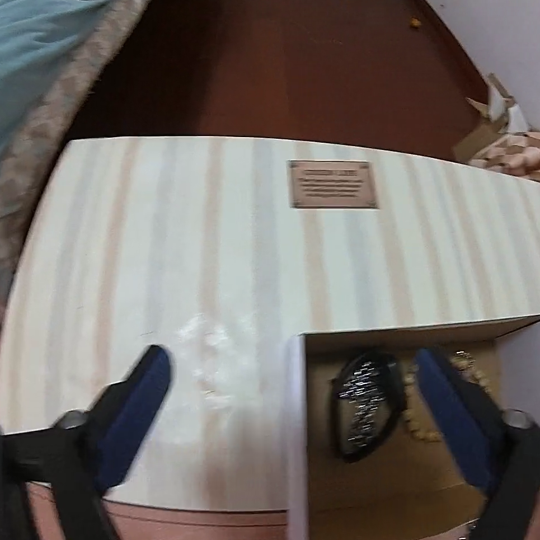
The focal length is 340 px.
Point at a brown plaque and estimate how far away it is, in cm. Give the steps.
Position in the image: (319, 184)
Edges: (290, 184), (373, 184)
Size in pixels = 373 - 290 = 83 px
True size ~ 7.4 cm
Distance from the camera = focal length * true size / size in pixels = 340 * 7.4 / 83 = 30.3 cm
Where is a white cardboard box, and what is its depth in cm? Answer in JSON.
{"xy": [406, 493], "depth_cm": 19.0}
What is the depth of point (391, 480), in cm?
19.4
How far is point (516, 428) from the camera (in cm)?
6.3
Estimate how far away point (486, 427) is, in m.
0.066
